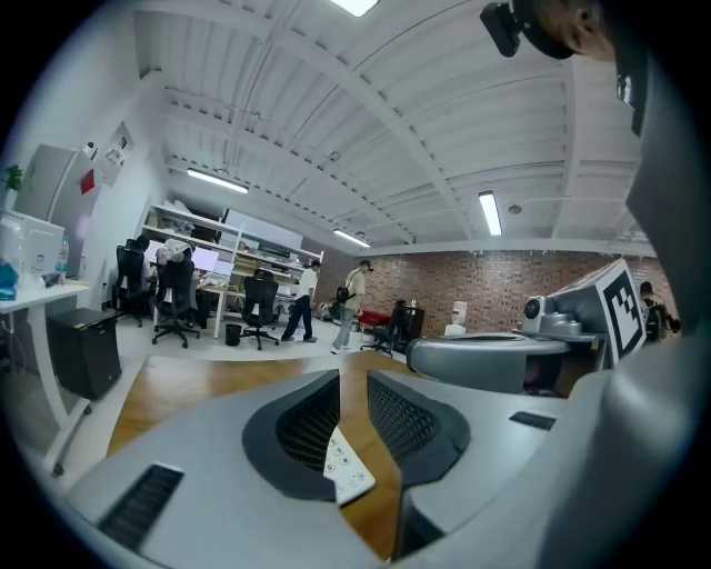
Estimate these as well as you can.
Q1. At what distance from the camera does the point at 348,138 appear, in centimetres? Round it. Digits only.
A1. 166

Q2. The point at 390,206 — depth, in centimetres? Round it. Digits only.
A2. 300

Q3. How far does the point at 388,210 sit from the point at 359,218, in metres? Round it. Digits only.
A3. 0.80

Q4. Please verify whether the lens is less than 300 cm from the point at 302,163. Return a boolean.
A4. True

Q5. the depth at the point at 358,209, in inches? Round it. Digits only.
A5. 132

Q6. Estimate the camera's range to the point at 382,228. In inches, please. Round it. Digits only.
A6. 154

